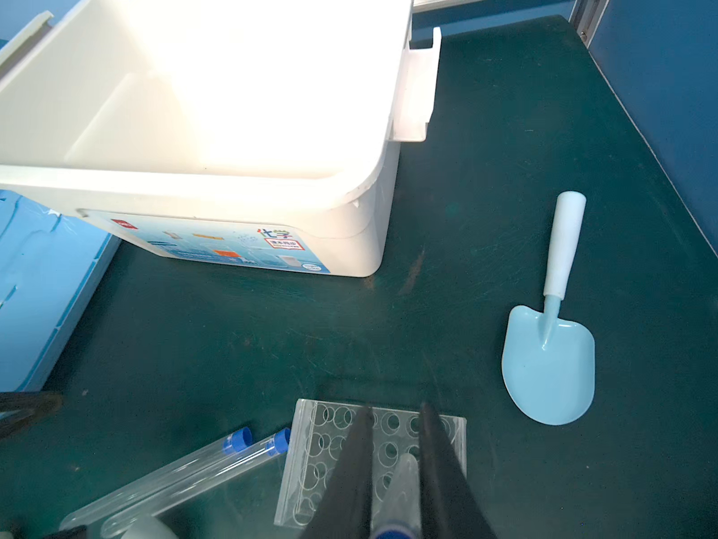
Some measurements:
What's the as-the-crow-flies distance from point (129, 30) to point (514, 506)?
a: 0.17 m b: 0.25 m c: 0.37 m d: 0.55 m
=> d
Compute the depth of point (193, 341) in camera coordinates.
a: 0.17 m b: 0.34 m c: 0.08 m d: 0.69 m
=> b
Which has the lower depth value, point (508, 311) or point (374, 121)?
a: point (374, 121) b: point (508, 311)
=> a
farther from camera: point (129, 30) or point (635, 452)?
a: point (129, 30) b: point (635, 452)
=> a
